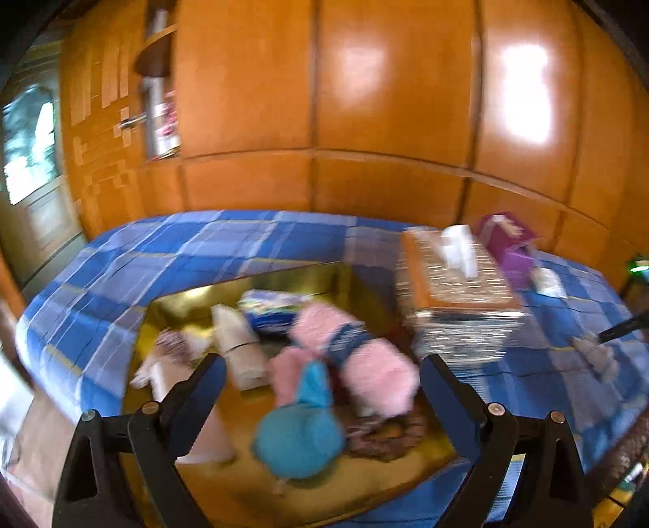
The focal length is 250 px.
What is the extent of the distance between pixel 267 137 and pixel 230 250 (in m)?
0.29

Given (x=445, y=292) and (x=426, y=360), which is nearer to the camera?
(x=426, y=360)

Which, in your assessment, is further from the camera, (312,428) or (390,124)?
(390,124)

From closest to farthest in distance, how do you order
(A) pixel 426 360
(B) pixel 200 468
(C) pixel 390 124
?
(A) pixel 426 360
(B) pixel 200 468
(C) pixel 390 124

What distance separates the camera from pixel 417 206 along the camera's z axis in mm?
564

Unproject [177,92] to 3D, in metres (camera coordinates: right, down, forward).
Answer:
(-0.386, -0.505, 0.431)

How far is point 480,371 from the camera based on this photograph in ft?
0.79

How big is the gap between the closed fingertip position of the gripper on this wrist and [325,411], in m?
0.06

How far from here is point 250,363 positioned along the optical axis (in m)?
0.22

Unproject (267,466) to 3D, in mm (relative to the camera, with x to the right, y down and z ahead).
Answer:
(-41, 135, 146)

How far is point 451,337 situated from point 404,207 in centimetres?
43.9

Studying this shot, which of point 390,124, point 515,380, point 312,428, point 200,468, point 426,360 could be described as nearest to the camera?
point 426,360

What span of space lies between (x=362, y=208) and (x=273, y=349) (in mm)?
434

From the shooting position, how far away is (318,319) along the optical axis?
215 mm

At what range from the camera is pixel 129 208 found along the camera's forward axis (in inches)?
41.17

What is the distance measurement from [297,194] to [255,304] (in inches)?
16.04

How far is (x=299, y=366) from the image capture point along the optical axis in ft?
0.68

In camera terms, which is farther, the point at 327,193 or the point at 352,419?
the point at 327,193

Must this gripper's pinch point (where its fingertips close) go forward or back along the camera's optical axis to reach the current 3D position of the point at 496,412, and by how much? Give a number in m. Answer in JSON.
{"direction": "back", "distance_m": 0.070}

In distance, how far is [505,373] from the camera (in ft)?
0.77

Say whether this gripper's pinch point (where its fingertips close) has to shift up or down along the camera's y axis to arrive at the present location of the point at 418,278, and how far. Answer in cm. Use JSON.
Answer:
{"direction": "up", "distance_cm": 3.9}

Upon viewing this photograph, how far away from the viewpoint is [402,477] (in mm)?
161

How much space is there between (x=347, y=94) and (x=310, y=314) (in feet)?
1.60

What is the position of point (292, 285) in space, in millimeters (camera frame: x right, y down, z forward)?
(-40, 3, 330)

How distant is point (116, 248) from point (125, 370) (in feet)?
1.42

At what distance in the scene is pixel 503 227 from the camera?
0.28m

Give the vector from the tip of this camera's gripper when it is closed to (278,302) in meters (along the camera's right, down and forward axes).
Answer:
(-0.046, -0.014, 0.133)
